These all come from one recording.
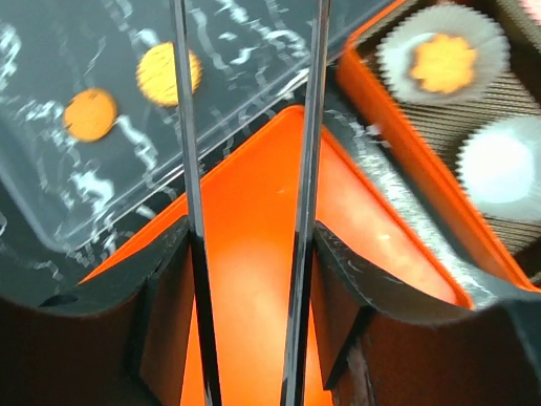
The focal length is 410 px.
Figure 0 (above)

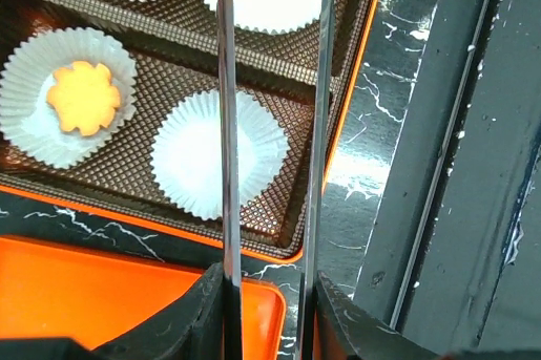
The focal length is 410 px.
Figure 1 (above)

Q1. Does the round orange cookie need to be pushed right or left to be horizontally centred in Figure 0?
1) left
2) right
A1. 2

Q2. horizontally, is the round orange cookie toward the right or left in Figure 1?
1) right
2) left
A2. 2

